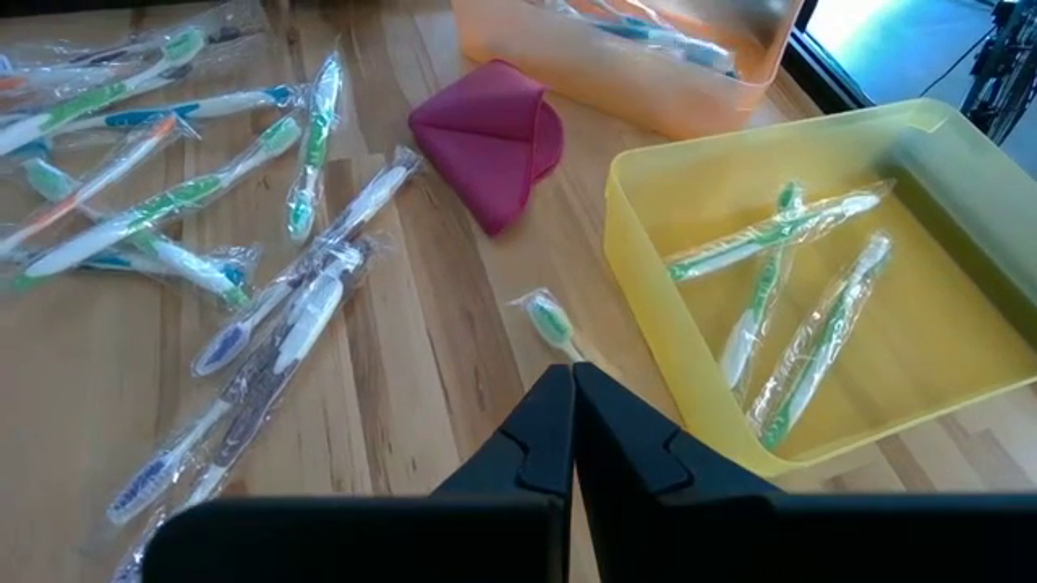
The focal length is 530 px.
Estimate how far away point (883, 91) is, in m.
1.91
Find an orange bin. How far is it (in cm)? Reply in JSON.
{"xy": [671, 96], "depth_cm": 38.2}
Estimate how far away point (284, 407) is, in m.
0.27
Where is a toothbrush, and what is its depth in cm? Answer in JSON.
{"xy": [303, 195], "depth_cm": 33.7}
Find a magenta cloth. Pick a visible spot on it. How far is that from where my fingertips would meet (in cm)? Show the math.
Where the fingertips would meet: at (580, 379), depth ≈ 10.9 cm
Magenta cloth: at (483, 127), depth ≈ 37.3 cm
Ahead = object depth − fingertip depth = 37.3 − 10.9 = 26.4 cm
Right of the fingertips ≈ -4.3 cm
Down from the fingertips ≈ -13.5 cm
Straight-line distance = √(ahead² + right² + down²) = √(26.4² + (-4.3)² + (-13.5)²) = 30.0 cm
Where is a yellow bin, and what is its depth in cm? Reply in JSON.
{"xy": [937, 350], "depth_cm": 32.0}
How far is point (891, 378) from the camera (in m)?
0.31
